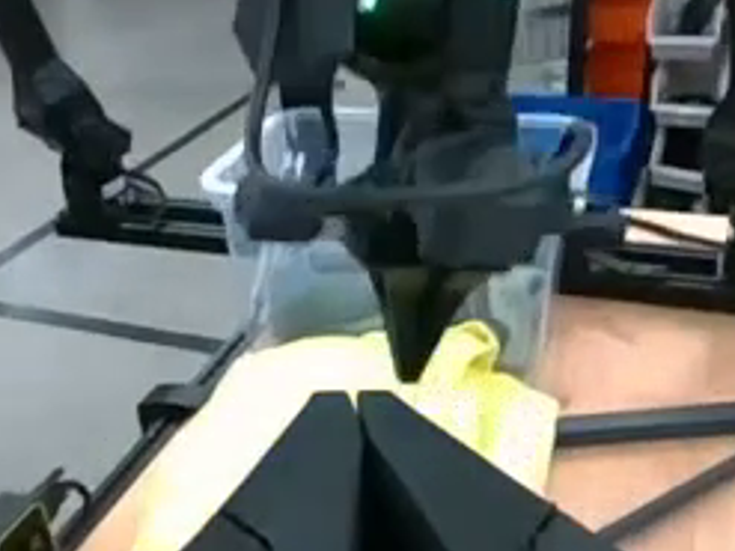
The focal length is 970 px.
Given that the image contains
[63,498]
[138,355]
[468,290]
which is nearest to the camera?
[468,290]

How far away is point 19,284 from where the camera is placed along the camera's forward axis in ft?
8.937

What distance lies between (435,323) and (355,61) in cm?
14.6

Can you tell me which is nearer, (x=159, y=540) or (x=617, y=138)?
(x=159, y=540)

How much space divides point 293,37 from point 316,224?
0.288 feet

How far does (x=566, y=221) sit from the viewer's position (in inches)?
15.86

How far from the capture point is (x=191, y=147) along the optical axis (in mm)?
3636

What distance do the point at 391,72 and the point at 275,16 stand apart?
59 millimetres

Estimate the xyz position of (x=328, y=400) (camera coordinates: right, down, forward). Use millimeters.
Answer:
(-4, 13, 102)

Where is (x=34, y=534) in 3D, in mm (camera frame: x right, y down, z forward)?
(-184, 142, 510)

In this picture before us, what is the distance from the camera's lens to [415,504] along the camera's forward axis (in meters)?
0.077

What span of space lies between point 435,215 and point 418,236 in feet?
0.137

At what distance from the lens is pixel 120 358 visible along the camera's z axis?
2.345m

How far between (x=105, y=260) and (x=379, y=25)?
2.610 m

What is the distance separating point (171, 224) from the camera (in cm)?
94.0

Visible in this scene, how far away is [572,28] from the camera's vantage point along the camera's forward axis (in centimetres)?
279.7

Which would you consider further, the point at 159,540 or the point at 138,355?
the point at 138,355

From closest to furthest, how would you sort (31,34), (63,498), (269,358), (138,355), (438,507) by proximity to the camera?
(438,507), (63,498), (269,358), (31,34), (138,355)

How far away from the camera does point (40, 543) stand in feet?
1.692

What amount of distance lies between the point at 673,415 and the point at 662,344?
0.109m

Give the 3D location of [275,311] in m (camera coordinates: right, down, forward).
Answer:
(-0.070, 0.026, 0.699)

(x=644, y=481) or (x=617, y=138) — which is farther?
(x=617, y=138)

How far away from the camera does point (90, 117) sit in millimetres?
894
